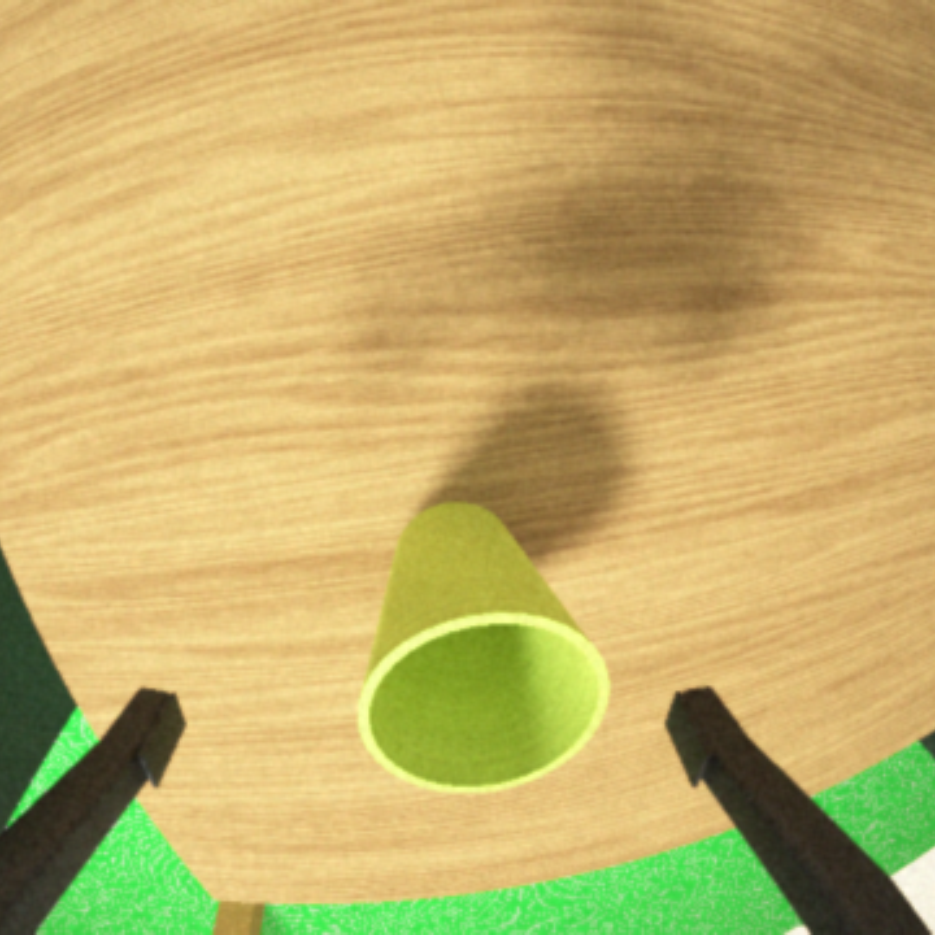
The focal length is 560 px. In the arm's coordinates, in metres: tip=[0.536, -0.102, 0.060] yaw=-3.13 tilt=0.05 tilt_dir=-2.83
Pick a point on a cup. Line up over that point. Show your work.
Cup: pixel (476, 676)
Spot straight below the gripper: (419, 636)
Error right in the image ~ 0.024 m
Error up in the image ~ -0.057 m
Image right, in the arm's axes = (cos(yaw), sin(yaw)) = (cos(-3.13), sin(-3.13)) = (-1.000, -0.012)
Image up, in the arm's axes = (-sin(yaw), cos(yaw)) = (0.012, -1.000)
Move = error right * image right + error up * image up = 0.024 * (-1.000, -0.012) + (-0.057) * (0.012, -1.000) = (-0.025, 0.057) m
New position = tip + move = (0.536, -0.102) + (-0.025, 0.057) = (0.511, -0.045) m
Distance to move = sqrt((-0.025)**2 + 0.057**2) = 0.062 m
Lined up already (within 0.02 m)? 0.062 >= 0.02, so no
